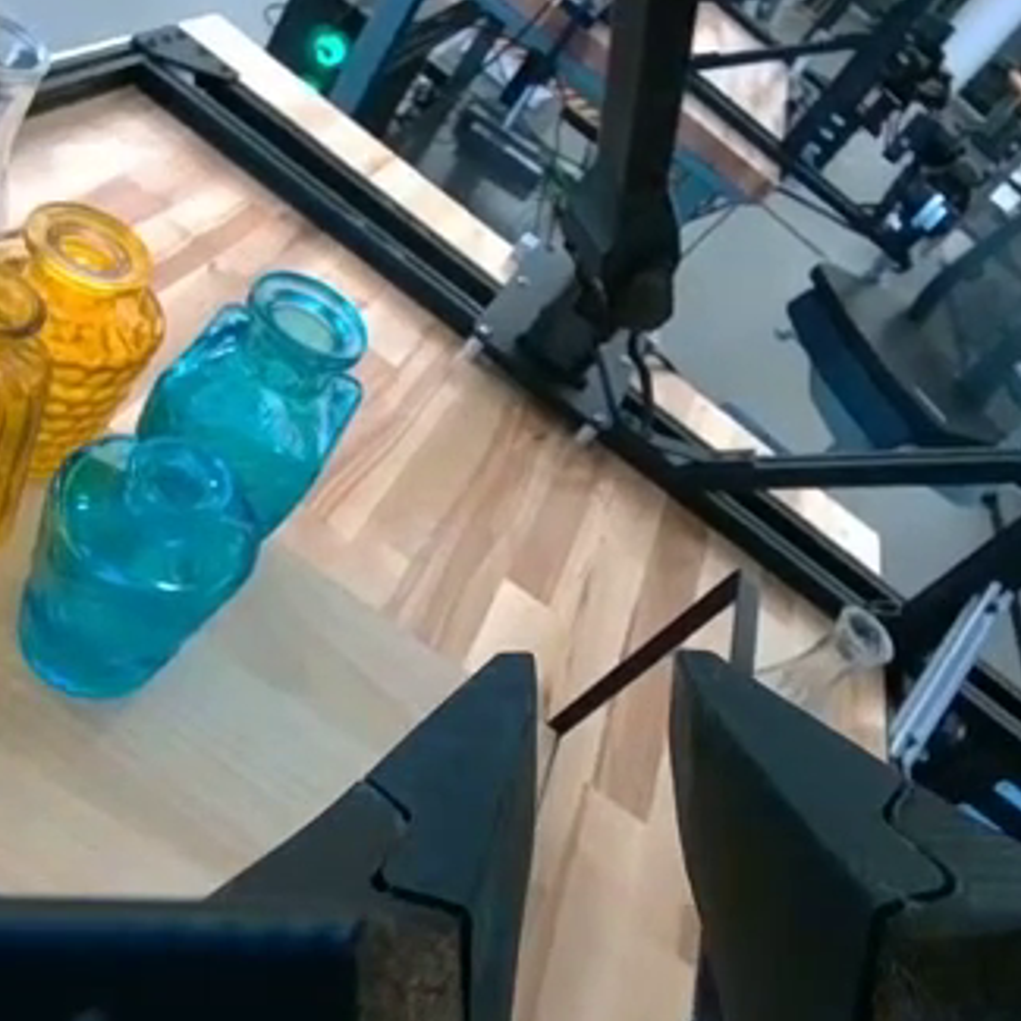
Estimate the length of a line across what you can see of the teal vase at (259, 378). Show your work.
Physical span ≈ 6.2 cm
Endpoints: (202, 333), (338, 441)
Span in pixels = √((338 - 202)² + (441 - 333)²) = 174 px
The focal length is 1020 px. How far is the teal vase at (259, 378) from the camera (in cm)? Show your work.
Depth = focal length · physical span / span in pixels = 1020 · 6.2 / 174 = 36.3 cm
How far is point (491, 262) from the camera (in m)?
0.862
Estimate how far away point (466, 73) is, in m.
2.296
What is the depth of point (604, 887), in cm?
51.3
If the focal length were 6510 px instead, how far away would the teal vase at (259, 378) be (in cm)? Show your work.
Depth = focal length · physical span / span in pixels = 6510 · 6.2 / 174 = 232.0 cm
